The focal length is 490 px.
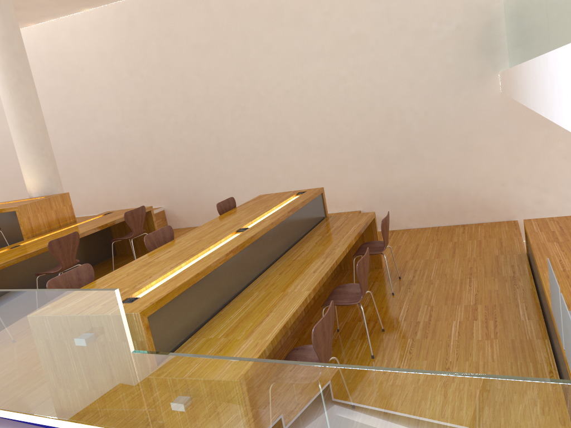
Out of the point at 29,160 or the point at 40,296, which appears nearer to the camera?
the point at 40,296

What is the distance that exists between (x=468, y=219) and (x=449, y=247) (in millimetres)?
946

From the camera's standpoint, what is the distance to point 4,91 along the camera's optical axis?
20.2 feet

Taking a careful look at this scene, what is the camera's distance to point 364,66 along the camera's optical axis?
6.22 meters

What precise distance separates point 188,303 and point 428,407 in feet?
5.05

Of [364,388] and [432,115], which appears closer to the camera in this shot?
[364,388]

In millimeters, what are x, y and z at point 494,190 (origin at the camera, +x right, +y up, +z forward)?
(2555, 282, 6034)

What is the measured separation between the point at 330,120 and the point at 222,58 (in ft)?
5.82

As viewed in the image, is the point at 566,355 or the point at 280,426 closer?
the point at 280,426

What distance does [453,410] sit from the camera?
5.65 ft

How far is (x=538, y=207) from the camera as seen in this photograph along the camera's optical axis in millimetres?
5902

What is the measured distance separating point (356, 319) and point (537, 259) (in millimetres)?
1463

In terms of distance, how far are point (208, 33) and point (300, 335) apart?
4.68 m

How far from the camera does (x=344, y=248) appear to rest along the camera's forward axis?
13.2ft

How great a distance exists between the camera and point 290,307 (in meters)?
2.98

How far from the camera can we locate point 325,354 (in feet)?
8.55

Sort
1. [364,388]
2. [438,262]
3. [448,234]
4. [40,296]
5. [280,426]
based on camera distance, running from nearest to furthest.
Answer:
[364,388] < [280,426] < [40,296] < [438,262] < [448,234]

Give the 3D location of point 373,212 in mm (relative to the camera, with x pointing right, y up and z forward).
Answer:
(906, 14, 5100)

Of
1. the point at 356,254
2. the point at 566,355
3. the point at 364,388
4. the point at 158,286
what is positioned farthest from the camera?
the point at 356,254

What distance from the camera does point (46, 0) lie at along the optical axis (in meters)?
6.71

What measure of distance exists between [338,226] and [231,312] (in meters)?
1.97

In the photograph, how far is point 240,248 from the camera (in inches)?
136

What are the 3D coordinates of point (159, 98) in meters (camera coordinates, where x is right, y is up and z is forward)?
(-1.88, 1.72, 7.40)
